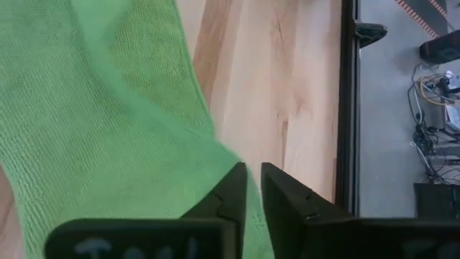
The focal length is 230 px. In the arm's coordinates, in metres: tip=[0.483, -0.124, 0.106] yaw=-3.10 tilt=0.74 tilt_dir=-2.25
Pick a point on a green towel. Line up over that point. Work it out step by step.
Green towel: pixel (112, 153)
Spot straight below the gripper: (176, 170)
Error right in the image ≈ -0.052 m
Error up in the image ≈ 0.013 m
Image right, in the arm's axes = (cos(yaw), sin(yaw)) = (cos(-3.10), sin(-3.10)) = (-0.999, -0.042)
Image up, in the arm's axes = (-sin(yaw), cos(yaw)) = (0.042, -0.999)
Move = error right * image right + error up * image up = -0.052 * (-0.999, -0.042) + 0.013 * (0.042, -0.999) = (0.052, -0.011) m
Goal = tip + move = (0.483, -0.124) + (0.052, -0.011) = (0.535, -0.135) m
Length of the move = sqrt(0.052^2 + (-0.011)^2) = 0.053 m
Lined up before moving (within 0.02 m)? 0.053 >= 0.02, so no
